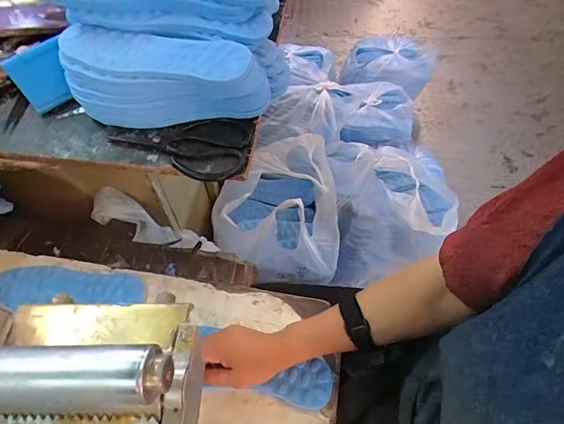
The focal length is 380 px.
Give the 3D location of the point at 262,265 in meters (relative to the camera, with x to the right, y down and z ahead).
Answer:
(-0.043, 0.116, 0.826)

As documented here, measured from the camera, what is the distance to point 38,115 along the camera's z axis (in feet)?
1.730

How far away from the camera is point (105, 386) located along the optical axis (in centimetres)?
25.2

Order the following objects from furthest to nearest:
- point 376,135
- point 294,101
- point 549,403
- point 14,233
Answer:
point 376,135 → point 294,101 → point 14,233 → point 549,403

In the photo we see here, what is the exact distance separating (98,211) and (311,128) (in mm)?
609

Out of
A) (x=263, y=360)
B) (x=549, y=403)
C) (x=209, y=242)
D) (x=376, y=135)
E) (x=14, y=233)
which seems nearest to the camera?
(x=549, y=403)

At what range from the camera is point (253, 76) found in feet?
1.515

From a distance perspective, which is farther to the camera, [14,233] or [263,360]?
[14,233]

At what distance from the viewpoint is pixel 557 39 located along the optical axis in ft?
6.836

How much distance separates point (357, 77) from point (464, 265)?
1383mm

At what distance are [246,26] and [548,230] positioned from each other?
0.385m

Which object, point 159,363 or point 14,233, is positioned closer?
point 159,363

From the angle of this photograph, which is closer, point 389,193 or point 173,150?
point 173,150

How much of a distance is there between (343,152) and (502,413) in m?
0.864

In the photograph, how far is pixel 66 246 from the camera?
632mm

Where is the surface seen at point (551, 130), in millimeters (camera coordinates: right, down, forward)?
(1179, -358, 1664)

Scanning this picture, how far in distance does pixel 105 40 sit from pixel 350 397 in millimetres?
550

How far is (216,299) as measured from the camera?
0.557 meters

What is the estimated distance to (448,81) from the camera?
74.42 inches

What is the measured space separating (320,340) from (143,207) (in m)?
0.420

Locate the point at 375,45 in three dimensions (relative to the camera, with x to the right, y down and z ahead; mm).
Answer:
(416, -745, 1698)

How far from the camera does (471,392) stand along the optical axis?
279 millimetres

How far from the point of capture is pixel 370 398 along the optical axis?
1.613ft
